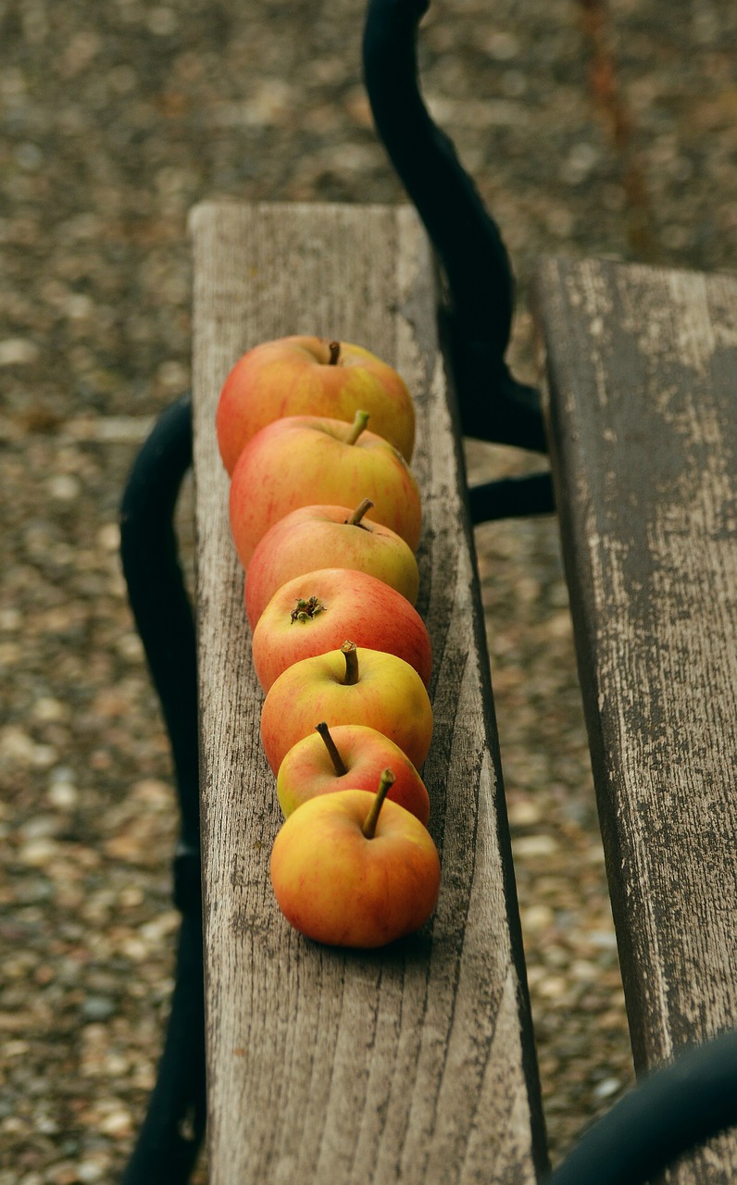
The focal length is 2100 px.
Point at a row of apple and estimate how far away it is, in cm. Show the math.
Location: (334, 630)
Endpoints: (306, 342), (368, 943)
Apparent span = √((368 − 306)² + (943 − 342)²) = 604 px
True span ≈ 20.3 cm
Depth = focal length × true span / apparent span = 2100 × 20.3 / 604 = 70.6 cm
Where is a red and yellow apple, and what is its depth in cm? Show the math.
Location: (310, 392)
Endpoints: (220, 394), (405, 390)
Apparent span = √((405 − 220)² + (394 − 390)²) = 185 px
True span ≈ 7.2 cm
Depth = focal length × true span / apparent span = 2100 × 7.2 / 185 = 81.7 cm
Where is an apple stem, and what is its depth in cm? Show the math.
Location: (378, 804)
Endpoints: (367, 838), (390, 769)
Apparent span = √((390 − 367)² + (838 − 769)²) = 73 px
True span ≈ 2.2 cm
Depth = focal length × true span / apparent span = 2100 × 2.2 / 73 = 63.3 cm
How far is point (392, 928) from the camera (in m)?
0.63
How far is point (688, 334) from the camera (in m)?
0.95
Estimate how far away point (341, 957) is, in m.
0.64
